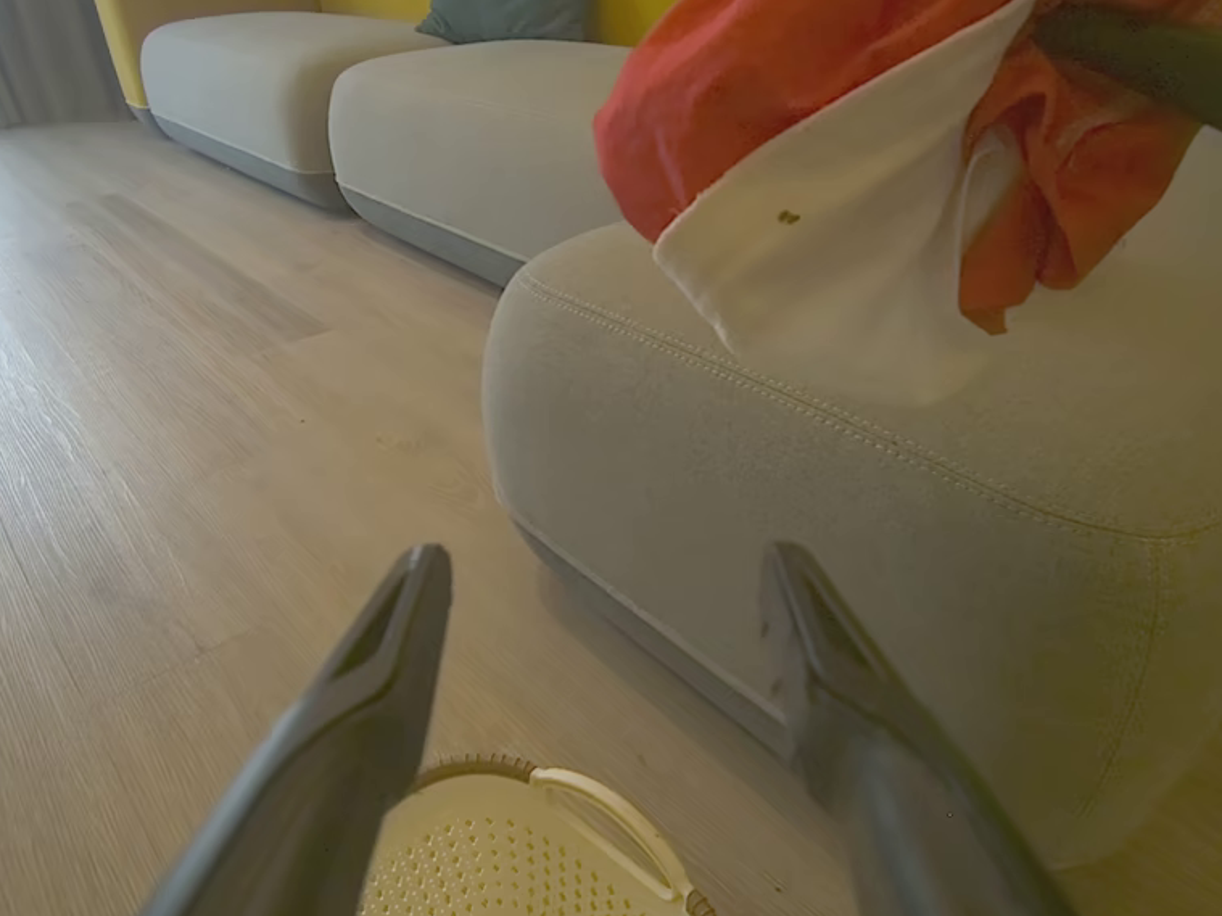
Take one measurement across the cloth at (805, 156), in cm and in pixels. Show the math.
Physical size ~ 15.2 cm
Opposite edges: (599, 156), (1180, 156)
Apparent size = 1180 - 599 = 581 px
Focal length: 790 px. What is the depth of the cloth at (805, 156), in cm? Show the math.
Distance from the camera = focal length * physical size / apparent size = 790 * 15.2 / 581 = 20.7 cm
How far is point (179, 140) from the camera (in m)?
2.271
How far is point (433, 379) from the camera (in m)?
1.182
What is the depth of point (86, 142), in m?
2.431
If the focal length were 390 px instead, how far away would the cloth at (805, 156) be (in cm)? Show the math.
Distance from the camera = focal length * physical size / apparent size = 390 * 15.2 / 581 = 10.2 cm
